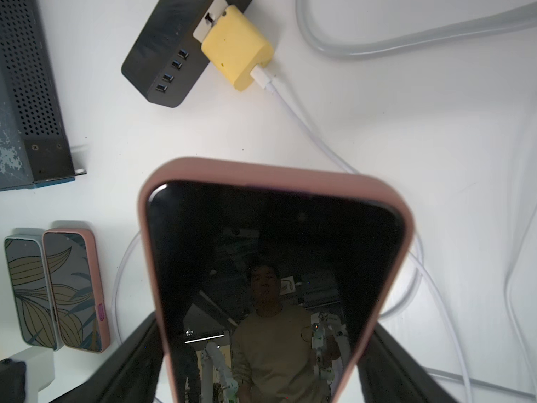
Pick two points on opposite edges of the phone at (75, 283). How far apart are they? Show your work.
True size ≈ 14.9 cm
Edges: (66, 228), (86, 350)
Size in the image = √((86 - 66)² + (350 - 228)²) = 124 px
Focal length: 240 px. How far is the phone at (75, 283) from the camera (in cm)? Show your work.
Distance = focal length · true size / size in the image = 240 · 14.9 / 124 = 28.8 cm
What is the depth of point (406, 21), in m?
0.18
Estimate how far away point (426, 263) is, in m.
0.20
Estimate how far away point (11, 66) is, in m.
0.24
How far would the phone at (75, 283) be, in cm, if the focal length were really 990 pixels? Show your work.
Distance = focal length · true size / size in the image = 990 · 14.9 / 124 = 119.0 cm
